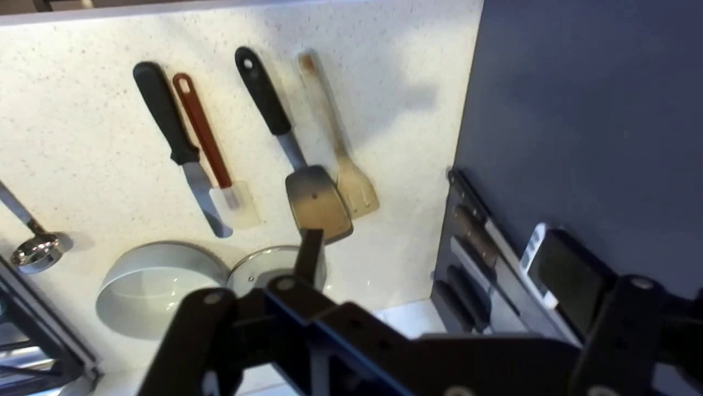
1. I want to know how far the surface at [24, 129] is from the camera. Use a full sentence.
From the look of it, the surface at [24, 129] is 43.7 cm from the camera.
2. Estimate, in the real 3D scene, the distance from the surface at [290, 132] to the surface at [529, 139]. Use a full sentence.
The 3D distance between the surface at [290, 132] and the surface at [529, 139] comes to 28.0 cm.
3. How far are the surface at [478, 278] and the surface at [179, 291] from each other? Use a full sentence.
The straight-line distance between the surface at [478, 278] and the surface at [179, 291] is 46.9 cm.
4. Determine the distance from the surface at [24, 129] to the surface at [268, 116]. Use a full sentence.
The vector from the surface at [24, 129] to the surface at [268, 116] has a length of 26.0 cm.
5. which one is more distant the surface at [529, 139] or the surface at [240, 182]
Use a full sentence.
Checking the surface at [529, 139] against the surface at [240, 182], the farther from the camera turns out to be the surface at [240, 182].
